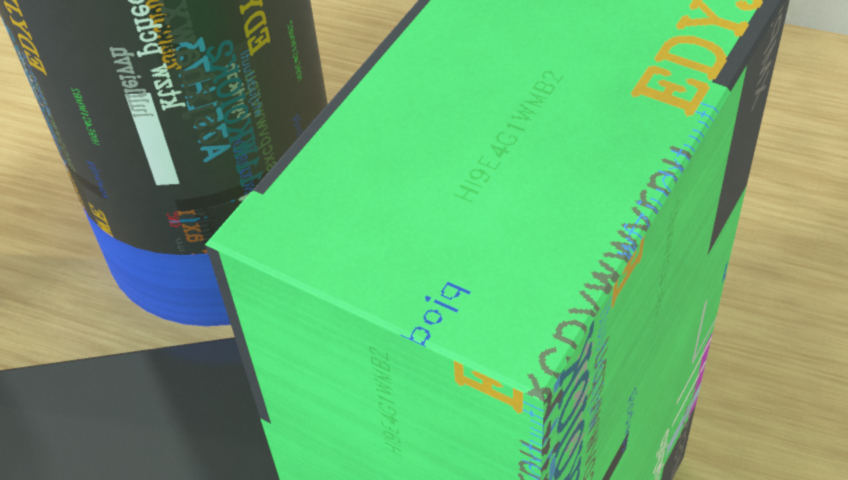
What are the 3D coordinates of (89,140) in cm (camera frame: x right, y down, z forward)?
(-9.7, -2.9, 34.8)

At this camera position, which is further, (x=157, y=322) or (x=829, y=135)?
(x=829, y=135)

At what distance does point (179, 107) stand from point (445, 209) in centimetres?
15.5

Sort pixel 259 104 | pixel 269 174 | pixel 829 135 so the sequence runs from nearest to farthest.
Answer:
pixel 269 174 → pixel 259 104 → pixel 829 135

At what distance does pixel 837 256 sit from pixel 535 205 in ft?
0.83

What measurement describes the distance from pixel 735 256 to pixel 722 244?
0.498 ft

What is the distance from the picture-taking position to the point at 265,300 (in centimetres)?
20.1

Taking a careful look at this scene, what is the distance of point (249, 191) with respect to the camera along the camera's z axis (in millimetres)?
369

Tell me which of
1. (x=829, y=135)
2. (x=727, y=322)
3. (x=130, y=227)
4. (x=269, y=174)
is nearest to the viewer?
(x=269, y=174)

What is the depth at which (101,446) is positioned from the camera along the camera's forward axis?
0.38 metres

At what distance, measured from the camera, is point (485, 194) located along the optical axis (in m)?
0.20

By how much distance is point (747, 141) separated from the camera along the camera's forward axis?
0.821ft

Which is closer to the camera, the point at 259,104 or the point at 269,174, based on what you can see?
the point at 269,174

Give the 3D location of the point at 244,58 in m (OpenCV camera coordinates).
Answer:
(-0.049, -0.050, 0.333)

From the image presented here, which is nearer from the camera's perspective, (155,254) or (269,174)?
(269,174)

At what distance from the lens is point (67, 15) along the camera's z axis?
308 millimetres

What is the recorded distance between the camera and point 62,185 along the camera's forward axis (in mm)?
459

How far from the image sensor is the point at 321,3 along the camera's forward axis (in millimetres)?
517

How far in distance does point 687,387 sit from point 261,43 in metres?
0.15

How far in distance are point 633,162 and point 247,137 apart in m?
0.17

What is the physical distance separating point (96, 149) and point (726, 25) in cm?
19.8

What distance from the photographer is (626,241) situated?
0.19m

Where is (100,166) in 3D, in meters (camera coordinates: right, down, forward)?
(-0.096, -0.022, 0.357)
